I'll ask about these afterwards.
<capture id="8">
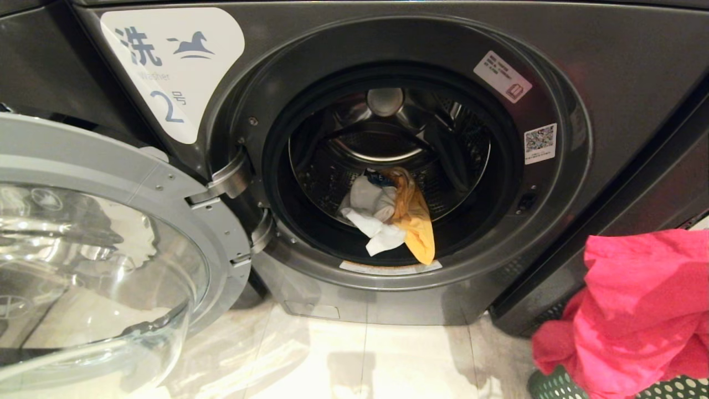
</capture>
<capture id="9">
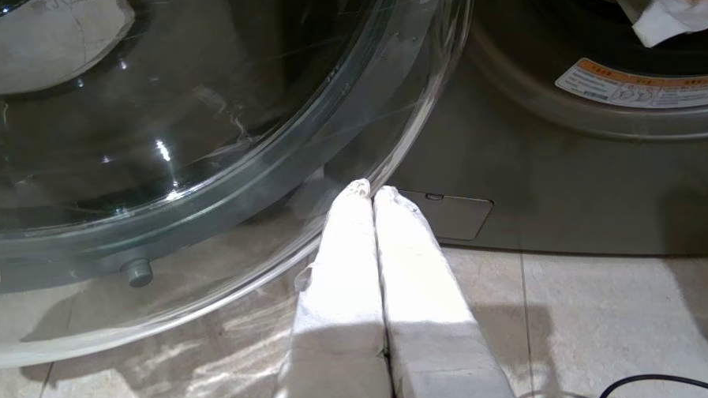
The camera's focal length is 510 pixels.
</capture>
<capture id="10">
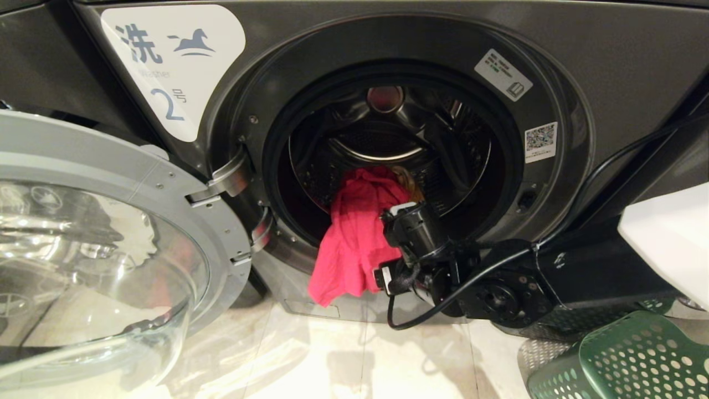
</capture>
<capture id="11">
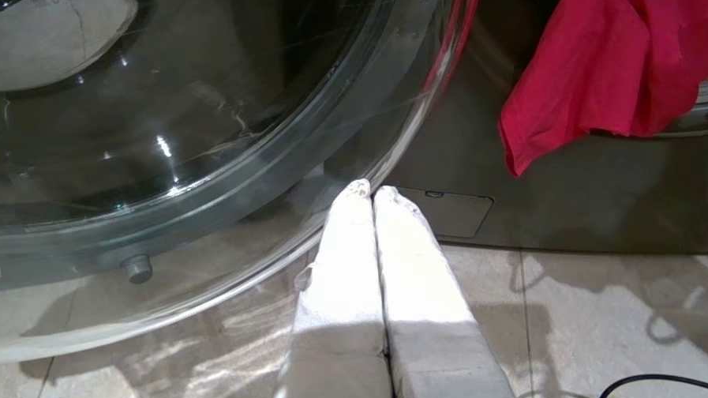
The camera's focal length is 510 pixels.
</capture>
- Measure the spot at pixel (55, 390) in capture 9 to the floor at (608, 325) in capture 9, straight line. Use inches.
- about 31.4 inches
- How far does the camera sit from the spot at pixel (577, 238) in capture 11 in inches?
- about 30.7 inches
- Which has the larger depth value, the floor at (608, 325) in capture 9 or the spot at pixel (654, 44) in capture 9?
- the floor at (608, 325) in capture 9
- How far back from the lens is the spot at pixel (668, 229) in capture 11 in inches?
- about 30.0 inches
